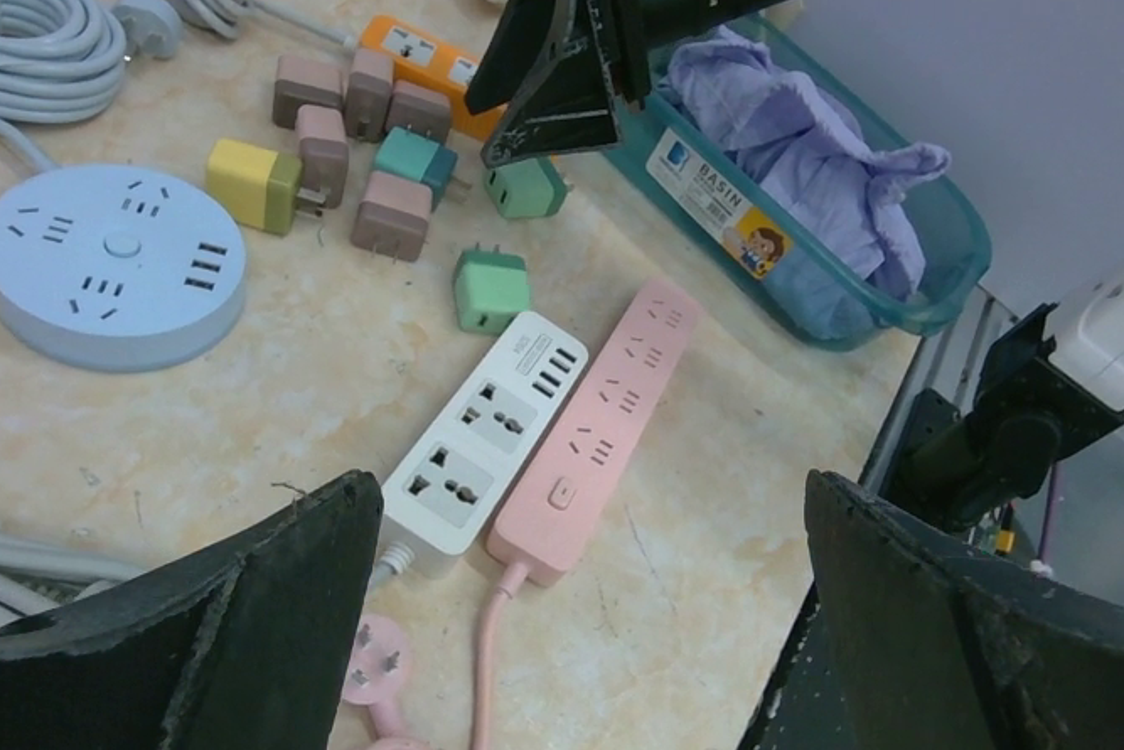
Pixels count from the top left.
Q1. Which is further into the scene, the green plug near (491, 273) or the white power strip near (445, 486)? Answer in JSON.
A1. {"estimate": "green plug"}

